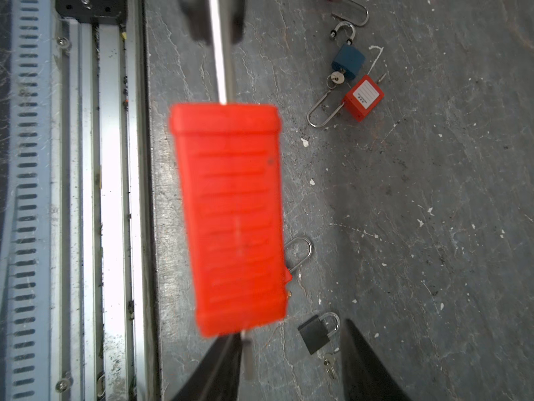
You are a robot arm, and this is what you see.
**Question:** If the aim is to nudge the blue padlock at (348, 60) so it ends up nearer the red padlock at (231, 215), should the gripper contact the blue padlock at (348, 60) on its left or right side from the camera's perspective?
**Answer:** right

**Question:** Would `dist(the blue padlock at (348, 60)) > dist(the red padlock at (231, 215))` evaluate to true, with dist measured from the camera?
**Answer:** yes

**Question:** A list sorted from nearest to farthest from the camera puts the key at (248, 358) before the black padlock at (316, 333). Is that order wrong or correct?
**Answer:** correct

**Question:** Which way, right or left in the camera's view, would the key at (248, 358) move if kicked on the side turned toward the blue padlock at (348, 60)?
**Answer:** left

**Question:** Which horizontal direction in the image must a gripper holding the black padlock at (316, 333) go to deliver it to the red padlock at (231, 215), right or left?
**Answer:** left

